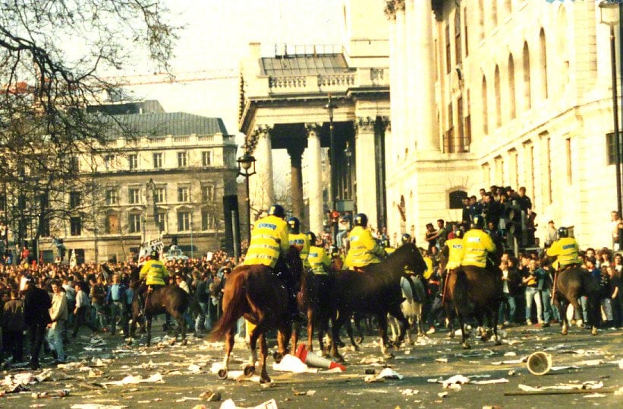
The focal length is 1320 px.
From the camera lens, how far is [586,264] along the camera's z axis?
28516mm

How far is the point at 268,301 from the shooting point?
16688mm

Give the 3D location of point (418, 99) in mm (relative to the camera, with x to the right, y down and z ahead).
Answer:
(5060, -4934, 62344)

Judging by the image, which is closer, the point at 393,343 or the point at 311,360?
the point at 311,360

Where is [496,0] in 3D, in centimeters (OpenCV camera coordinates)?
(779, -857, 5544)

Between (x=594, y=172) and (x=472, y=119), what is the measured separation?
1952 cm

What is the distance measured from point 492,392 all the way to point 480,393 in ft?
0.46

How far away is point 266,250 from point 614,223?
17.1 meters

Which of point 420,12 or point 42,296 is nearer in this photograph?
point 42,296

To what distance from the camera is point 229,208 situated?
3100cm

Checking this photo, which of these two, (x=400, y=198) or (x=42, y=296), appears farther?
(x=400, y=198)

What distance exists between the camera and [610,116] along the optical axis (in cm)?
3994

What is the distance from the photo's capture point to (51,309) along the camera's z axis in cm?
2600

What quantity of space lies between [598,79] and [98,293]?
1695 centimetres

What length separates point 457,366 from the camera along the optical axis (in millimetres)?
18766

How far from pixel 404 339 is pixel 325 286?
380 cm

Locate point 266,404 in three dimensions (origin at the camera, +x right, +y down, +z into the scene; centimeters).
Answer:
(-40, 177, 1165)

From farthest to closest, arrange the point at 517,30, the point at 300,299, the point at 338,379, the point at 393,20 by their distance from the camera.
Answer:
the point at 393,20, the point at 517,30, the point at 300,299, the point at 338,379

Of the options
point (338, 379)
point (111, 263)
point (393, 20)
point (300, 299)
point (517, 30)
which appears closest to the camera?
point (338, 379)

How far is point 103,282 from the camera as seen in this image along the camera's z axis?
4566 centimetres

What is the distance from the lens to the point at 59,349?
25.1 m

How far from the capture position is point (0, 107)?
25.8m

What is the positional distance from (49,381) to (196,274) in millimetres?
19016
